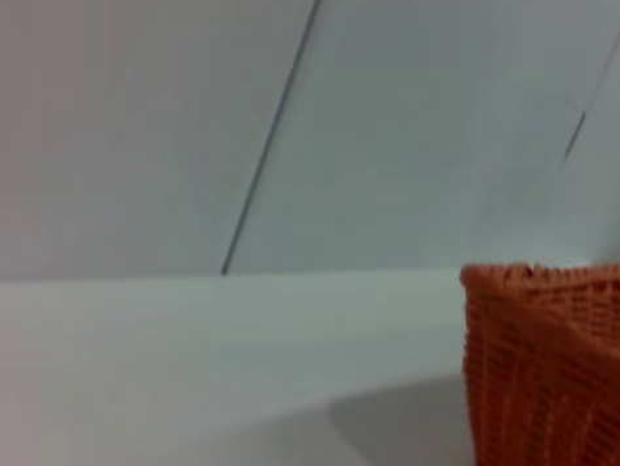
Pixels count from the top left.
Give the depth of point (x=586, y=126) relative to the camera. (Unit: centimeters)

74.9 centimeters

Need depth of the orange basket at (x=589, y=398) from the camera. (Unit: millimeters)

347 millimeters

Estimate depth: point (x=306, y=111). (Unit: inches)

20.2 inches

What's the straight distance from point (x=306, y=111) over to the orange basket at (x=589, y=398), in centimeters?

25.3 centimeters

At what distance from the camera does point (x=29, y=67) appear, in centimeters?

39.0 centimeters

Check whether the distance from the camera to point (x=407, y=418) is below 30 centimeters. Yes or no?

no

